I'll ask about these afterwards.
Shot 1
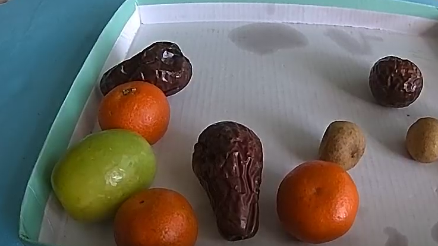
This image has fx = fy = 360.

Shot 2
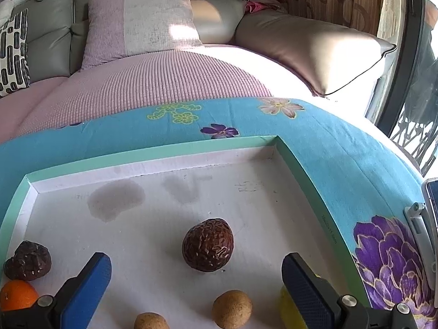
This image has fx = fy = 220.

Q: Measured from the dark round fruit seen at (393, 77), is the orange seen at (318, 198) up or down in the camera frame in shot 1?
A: down
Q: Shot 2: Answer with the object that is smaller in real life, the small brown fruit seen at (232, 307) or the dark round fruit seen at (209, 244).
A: small brown fruit
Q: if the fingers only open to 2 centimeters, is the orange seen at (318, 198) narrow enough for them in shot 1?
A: no
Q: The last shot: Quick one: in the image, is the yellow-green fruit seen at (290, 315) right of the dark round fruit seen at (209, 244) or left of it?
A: right
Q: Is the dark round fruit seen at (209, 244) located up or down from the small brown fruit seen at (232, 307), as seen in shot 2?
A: up
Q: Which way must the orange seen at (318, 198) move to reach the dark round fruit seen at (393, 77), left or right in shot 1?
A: right
